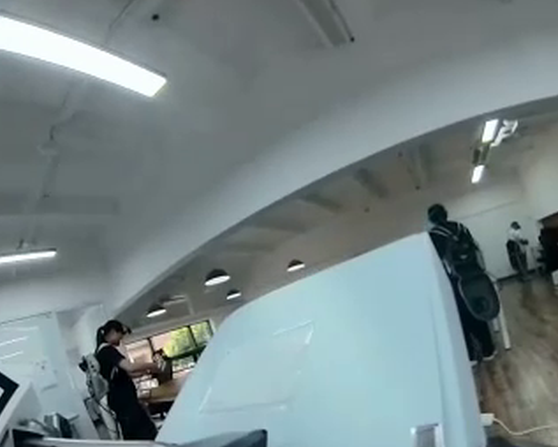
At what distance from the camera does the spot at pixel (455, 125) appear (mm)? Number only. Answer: 1966
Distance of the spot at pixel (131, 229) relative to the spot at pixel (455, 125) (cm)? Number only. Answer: 474.0
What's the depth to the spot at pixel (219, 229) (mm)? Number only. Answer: 3344
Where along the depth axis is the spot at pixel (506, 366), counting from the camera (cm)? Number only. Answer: 144.8
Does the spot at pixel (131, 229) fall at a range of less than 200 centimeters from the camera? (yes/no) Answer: No.
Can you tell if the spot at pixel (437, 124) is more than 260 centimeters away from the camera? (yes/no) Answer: No.
